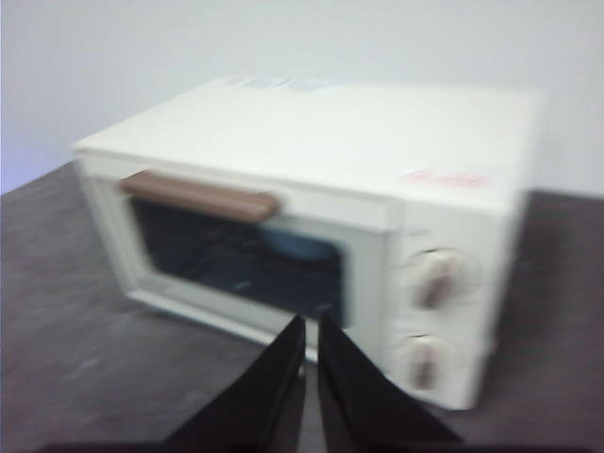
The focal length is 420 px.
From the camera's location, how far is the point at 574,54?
524 millimetres

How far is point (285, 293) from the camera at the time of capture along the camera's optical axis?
0.359 m

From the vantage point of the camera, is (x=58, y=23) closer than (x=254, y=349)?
No

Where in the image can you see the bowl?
(302,248)

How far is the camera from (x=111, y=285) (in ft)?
1.750

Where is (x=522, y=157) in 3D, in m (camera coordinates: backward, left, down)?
(-0.280, -0.139, -0.045)

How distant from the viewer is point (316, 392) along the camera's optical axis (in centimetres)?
38.2

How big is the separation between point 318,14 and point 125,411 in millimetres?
550

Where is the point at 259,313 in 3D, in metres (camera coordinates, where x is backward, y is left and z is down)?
(-0.390, 0.046, 0.081)

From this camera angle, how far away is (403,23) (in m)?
0.576

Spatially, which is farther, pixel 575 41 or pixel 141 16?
pixel 141 16

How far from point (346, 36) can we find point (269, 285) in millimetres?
416

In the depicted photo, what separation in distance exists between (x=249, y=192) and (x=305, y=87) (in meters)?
0.214

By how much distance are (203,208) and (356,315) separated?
141mm

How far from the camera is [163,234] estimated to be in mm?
404

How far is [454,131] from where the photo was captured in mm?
325

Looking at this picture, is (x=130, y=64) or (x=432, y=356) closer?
(x=432, y=356)

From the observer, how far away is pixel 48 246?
0.622 metres

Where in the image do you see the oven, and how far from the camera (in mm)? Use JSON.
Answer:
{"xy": [330, 189], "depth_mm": 273}
